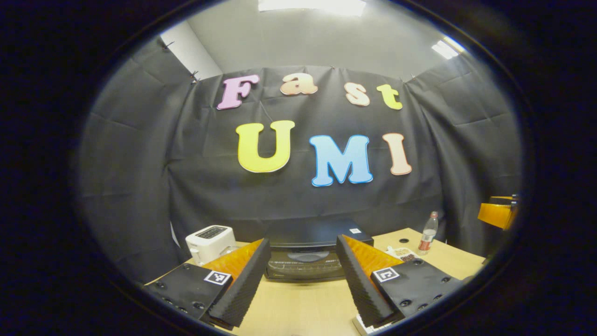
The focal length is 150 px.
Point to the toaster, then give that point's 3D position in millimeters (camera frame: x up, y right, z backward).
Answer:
(211, 240), at (-295, -332, -435)

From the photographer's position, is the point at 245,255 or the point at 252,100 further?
the point at 252,100

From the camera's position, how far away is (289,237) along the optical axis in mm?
448

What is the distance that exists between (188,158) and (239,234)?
2.111ft

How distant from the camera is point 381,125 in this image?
35.27 inches

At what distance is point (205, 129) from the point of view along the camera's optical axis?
83.2 cm

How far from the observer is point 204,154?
80.8 cm

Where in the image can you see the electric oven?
(308, 254)

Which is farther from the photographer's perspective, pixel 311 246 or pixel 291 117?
pixel 291 117

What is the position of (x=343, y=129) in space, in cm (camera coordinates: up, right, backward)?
(30.0, 28.0, -88.5)

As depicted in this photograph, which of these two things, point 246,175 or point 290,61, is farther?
point 290,61

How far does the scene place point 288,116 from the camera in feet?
2.928

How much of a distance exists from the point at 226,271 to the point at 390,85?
1.569 m

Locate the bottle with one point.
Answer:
(428,233)

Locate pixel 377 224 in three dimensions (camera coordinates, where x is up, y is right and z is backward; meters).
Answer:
(-0.374, 0.489, -0.782)

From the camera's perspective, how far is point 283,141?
2.811 feet

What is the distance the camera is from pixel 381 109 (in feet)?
2.975

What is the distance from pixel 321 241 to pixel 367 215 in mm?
527

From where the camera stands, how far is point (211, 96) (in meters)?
0.873

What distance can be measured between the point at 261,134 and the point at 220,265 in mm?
884

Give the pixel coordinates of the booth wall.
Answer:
[140, 177]
